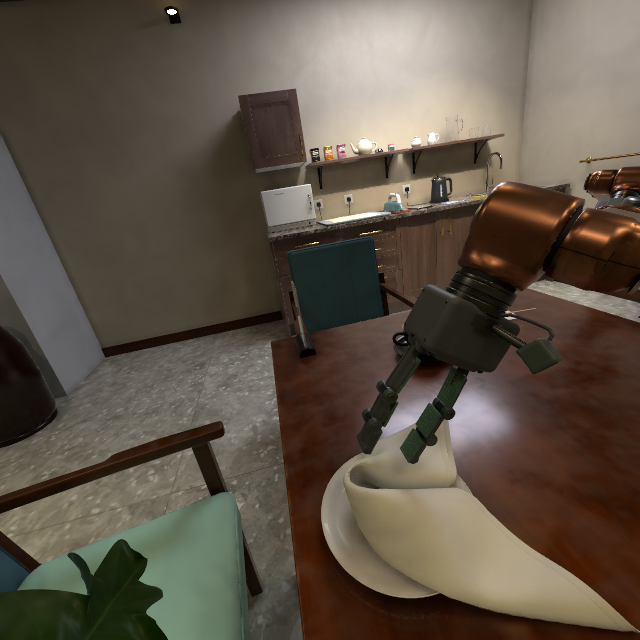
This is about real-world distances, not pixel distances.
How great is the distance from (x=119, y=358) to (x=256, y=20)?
3125mm

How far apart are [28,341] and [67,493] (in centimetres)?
135.2

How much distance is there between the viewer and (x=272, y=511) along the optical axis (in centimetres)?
126.7

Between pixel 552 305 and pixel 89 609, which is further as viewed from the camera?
pixel 552 305

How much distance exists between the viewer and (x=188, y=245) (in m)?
2.88

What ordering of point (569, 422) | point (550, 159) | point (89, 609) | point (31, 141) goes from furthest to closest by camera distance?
1. point (550, 159)
2. point (31, 141)
3. point (569, 422)
4. point (89, 609)

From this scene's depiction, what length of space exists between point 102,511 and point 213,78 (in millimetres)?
3013

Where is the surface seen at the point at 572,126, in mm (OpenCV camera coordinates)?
(2147, -1645, 2636)

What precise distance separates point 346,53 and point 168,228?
213.7 cm

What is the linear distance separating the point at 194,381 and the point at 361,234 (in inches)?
68.75

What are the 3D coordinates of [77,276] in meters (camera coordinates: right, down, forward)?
(-2.184, -0.392, 2.792)

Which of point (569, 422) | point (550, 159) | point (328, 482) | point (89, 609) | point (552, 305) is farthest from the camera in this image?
point (550, 159)

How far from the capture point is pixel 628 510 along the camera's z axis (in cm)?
37.5

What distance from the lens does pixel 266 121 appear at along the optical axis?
2386 millimetres

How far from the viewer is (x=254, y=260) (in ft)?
9.97

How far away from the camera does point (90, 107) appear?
2408mm

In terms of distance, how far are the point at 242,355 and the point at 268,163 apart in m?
1.58

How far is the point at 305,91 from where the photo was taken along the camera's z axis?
264.2cm

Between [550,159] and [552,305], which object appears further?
[550,159]

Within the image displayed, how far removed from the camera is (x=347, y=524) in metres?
0.40

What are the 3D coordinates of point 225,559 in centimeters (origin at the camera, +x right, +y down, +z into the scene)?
(-20.0, 50.6, 65.4)

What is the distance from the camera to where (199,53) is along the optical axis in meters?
2.42

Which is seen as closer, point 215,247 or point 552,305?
point 552,305
